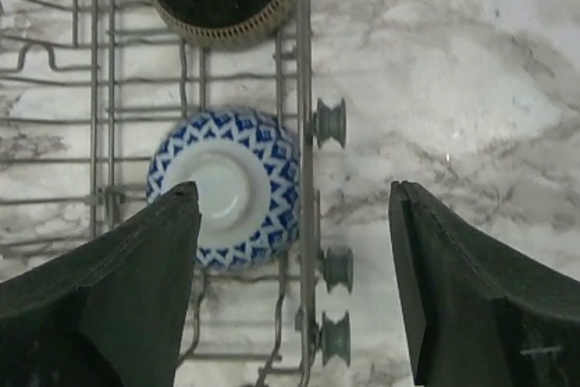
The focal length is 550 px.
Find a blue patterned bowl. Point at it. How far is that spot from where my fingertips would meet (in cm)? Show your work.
Where the fingertips would meet: pixel (297, 195), depth ≈ 14.9 cm
Blue patterned bowl: pixel (238, 155), depth ≈ 34.1 cm
Forward = object depth − fingertip depth = 34.1 − 14.9 = 19.2 cm
Right of the fingertips ≈ -4.4 cm
Down from the fingertips ≈ 0.0 cm
Straight-line distance = √(forward² + right² + down²) = √(19.2² + (-4.4)² + 0.0²) = 19.7 cm
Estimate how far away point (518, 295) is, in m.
0.071
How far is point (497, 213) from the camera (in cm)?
37.9
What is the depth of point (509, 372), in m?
0.063
